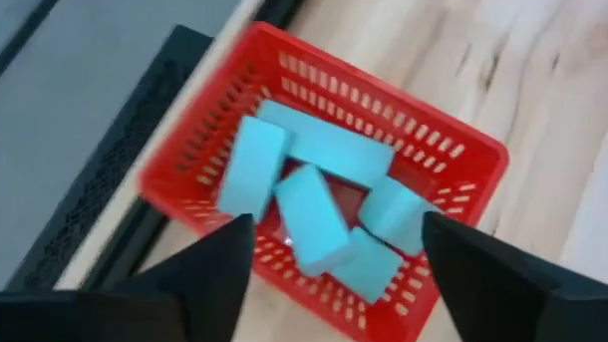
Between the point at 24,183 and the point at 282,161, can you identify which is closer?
the point at 282,161

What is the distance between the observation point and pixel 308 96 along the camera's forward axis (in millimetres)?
207

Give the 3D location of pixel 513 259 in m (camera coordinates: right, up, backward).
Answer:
(0.046, -0.019, -0.070)

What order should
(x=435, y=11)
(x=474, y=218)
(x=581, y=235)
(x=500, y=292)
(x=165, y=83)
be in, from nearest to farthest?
(x=500, y=292), (x=474, y=218), (x=581, y=235), (x=435, y=11), (x=165, y=83)

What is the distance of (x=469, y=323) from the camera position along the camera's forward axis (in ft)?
0.261

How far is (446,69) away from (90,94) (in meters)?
1.348

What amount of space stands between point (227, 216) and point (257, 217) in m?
0.018

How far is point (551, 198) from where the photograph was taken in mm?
194

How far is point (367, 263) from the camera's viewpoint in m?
0.162

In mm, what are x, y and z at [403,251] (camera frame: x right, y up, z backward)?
(53, -43, -171)

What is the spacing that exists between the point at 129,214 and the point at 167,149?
6.5 cm

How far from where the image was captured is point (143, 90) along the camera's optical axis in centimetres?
56.9

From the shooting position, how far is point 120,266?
0.201m

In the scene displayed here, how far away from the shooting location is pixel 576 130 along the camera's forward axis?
202 mm

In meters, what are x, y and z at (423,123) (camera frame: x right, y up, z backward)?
(0.062, 0.025, -0.166)

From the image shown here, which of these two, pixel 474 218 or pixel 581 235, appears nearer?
pixel 474 218

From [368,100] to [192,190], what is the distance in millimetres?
115

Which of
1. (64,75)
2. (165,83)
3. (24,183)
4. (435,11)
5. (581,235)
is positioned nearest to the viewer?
(581,235)

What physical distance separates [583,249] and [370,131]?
0.468 ft

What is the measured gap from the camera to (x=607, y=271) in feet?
0.595

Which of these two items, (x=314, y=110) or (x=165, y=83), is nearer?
(x=314, y=110)

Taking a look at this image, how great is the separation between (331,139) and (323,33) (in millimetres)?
89

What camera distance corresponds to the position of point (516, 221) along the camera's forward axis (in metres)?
0.192
